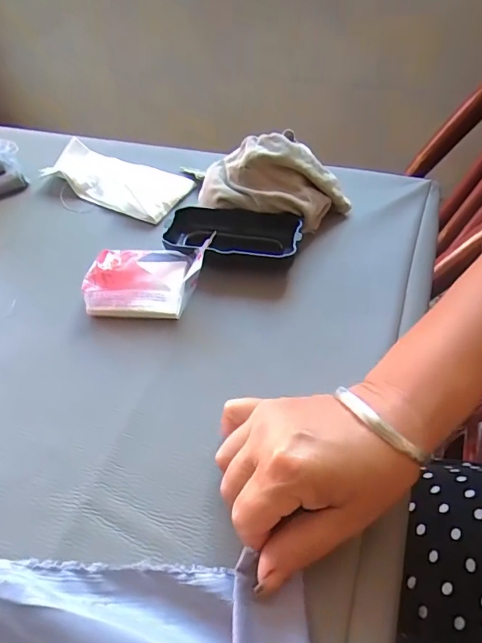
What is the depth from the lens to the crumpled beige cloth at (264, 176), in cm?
39.7
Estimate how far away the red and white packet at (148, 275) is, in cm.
36.1
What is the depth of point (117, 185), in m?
0.453
